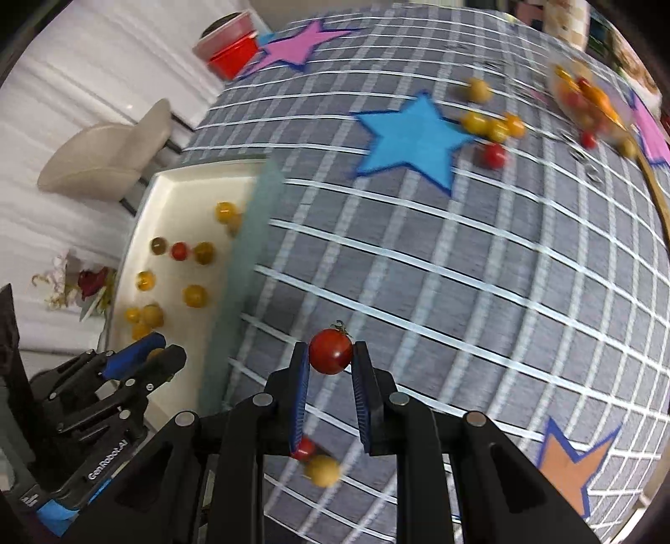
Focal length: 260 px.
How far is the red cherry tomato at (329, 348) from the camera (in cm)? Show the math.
Real span ≈ 2.1 cm
Edge pixels: (319, 332), (343, 370)
Apparent span = sqrt((343 - 319)^2 + (370 - 332)^2) = 45 px
Depth = focal length * real span / apparent span = 260 * 2.1 / 45 = 12.1 cm
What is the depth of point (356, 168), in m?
0.206
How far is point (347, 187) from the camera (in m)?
0.205
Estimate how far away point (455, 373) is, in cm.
15.1
